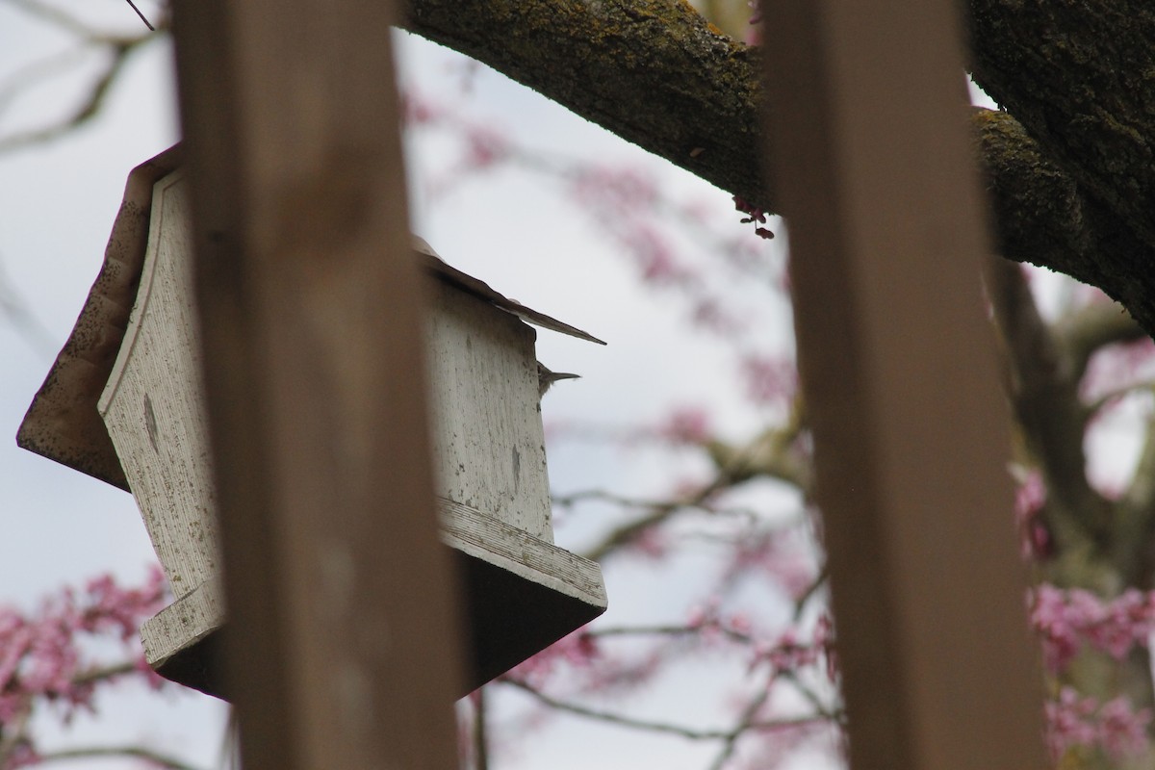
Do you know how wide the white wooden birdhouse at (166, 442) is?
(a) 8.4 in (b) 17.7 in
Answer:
(a)
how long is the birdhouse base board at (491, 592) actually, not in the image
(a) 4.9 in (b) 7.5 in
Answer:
(b)
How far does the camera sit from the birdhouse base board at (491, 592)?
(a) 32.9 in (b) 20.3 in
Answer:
(a)
